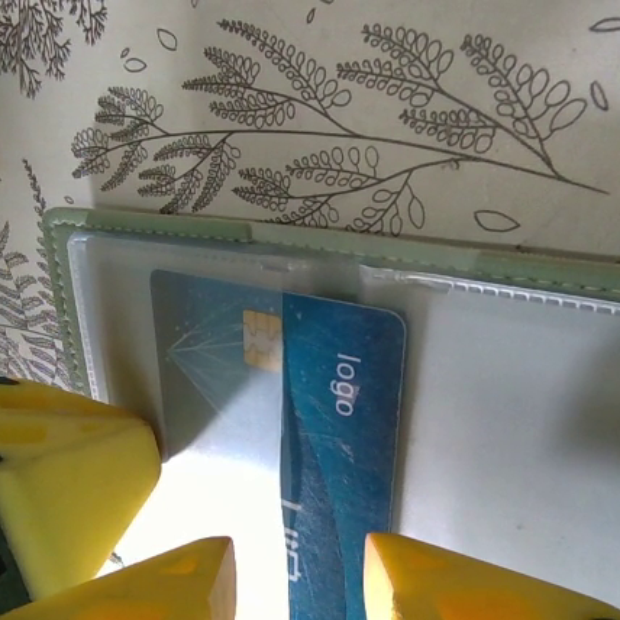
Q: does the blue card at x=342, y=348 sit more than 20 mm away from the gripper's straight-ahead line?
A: Yes
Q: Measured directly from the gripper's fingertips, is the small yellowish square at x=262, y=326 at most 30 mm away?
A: No
